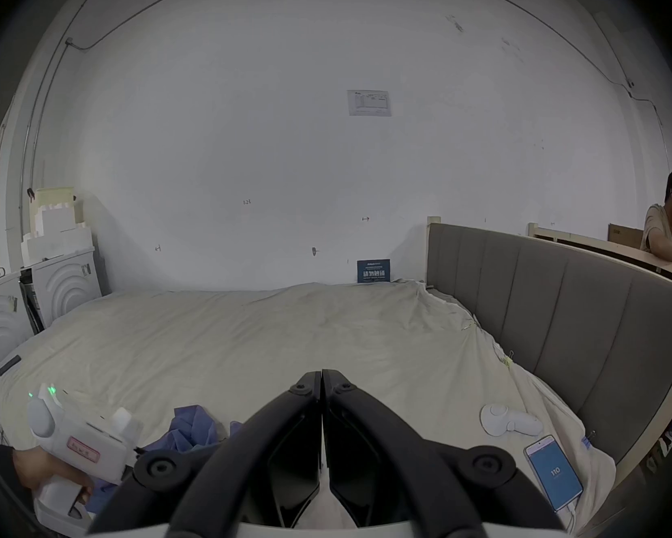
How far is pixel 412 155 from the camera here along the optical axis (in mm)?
1098

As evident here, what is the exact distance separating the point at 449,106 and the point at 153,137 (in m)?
1.807

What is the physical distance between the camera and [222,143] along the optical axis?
1035mm

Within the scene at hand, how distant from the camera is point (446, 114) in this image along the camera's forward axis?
1.038 meters

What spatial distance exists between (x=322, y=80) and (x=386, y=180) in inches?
26.32

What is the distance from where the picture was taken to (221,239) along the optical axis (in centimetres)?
115.8

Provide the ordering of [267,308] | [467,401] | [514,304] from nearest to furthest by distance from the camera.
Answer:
[467,401] < [514,304] < [267,308]

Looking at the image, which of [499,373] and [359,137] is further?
[359,137]

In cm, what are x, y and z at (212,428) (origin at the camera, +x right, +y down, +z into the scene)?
(-23.2, 30.6, 32.9)

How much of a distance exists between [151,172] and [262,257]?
925mm

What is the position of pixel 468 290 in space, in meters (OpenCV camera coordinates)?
(0.461, 0.072, 0.714)

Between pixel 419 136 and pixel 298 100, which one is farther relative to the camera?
pixel 419 136

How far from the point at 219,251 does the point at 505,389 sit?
1.345 metres

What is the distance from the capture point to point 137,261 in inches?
45.47

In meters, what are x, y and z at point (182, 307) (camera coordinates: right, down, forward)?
(-0.707, 0.178, 0.896)

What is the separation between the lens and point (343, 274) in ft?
4.037

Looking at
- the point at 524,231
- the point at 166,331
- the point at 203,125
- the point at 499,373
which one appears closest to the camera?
the point at 499,373

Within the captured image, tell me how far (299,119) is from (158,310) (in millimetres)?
1178

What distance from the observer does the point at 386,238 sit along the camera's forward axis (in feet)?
3.929

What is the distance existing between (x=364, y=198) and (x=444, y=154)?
53.5cm

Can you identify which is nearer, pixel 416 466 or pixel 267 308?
pixel 416 466

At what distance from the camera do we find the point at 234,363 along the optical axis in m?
0.539

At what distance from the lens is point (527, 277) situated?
16.99 inches
